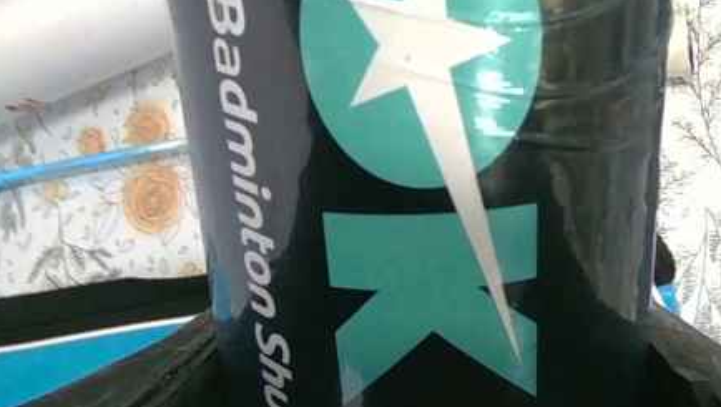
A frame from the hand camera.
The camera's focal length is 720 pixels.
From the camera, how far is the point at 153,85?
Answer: Maybe 0.437m.
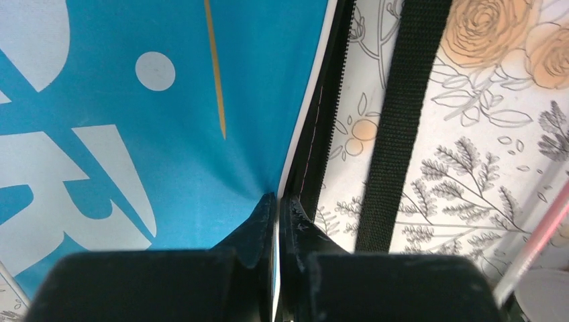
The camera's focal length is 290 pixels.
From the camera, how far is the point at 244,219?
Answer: Maybe 0.154m.
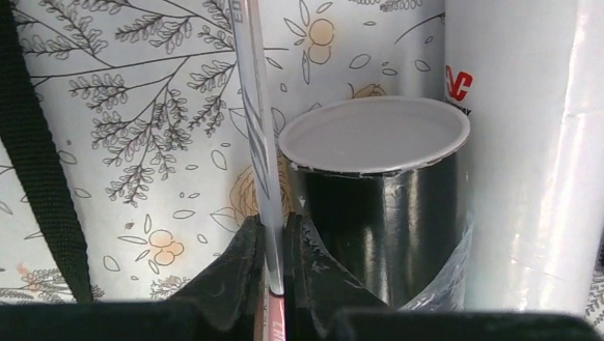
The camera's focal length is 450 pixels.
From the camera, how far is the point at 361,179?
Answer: Maybe 0.133m.
